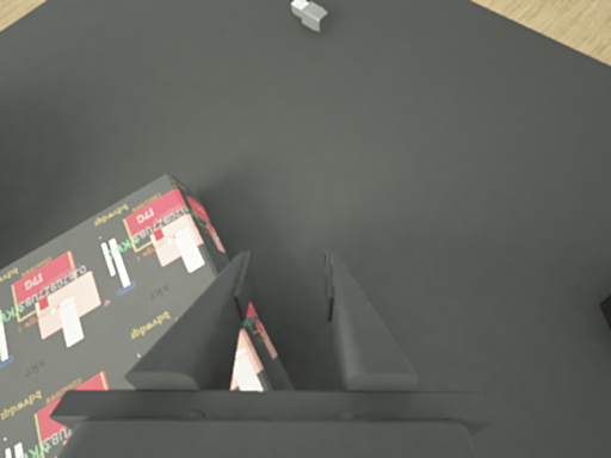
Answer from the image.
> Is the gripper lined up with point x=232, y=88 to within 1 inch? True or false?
False
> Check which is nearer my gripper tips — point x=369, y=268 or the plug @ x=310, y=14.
point x=369, y=268
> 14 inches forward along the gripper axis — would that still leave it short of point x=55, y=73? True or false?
False
